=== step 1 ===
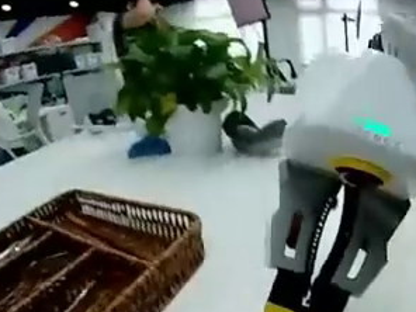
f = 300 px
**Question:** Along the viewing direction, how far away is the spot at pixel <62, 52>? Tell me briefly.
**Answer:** Estimated at 125.8 inches.

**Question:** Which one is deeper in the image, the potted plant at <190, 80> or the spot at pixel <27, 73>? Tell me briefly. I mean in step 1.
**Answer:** the spot at pixel <27, 73>

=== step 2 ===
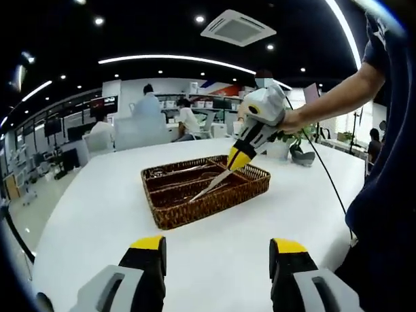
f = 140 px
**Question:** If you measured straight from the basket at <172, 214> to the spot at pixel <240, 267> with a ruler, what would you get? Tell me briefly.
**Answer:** Around 6.3 inches, point to point.

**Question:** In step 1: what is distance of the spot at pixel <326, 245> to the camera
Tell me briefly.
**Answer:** Roughly 13.2 inches.

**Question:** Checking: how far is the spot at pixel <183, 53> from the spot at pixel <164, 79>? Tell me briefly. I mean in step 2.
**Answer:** Close to 65.7 inches.

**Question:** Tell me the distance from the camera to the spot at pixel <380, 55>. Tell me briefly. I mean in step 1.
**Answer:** It's 4.1 inches away.

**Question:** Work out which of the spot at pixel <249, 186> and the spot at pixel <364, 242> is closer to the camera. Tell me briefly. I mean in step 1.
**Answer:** The spot at pixel <364, 242> is closer to the camera.

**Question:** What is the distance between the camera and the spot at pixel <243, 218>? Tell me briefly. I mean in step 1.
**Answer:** Its depth is about 16.4 inches.

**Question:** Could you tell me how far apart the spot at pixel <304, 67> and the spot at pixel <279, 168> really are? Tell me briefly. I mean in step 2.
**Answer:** About 166.0 inches.

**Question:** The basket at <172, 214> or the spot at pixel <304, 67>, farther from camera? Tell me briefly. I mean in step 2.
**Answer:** It's the spot at pixel <304, 67>.

